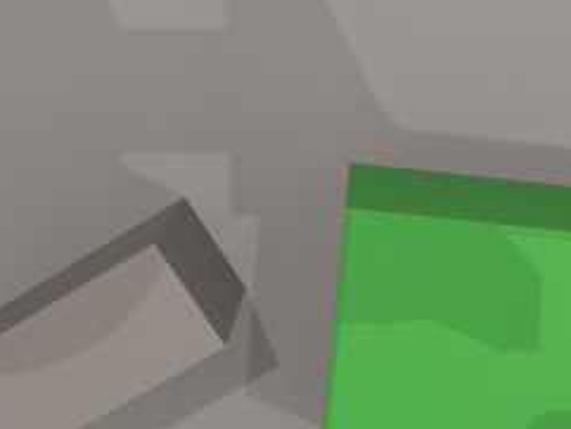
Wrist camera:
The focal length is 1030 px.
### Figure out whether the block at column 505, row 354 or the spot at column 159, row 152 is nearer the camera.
The block at column 505, row 354.

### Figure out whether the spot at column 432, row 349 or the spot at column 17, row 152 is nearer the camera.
The spot at column 432, row 349.

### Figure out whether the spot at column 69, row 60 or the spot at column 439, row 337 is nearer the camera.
The spot at column 439, row 337.

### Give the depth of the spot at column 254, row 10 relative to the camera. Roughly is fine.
~18 centimeters.

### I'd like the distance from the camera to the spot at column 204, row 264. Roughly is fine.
~18 centimeters.

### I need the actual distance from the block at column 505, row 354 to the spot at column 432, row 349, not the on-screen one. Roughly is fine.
~1 centimeter.

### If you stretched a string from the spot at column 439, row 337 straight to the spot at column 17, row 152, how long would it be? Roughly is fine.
~8 centimeters.

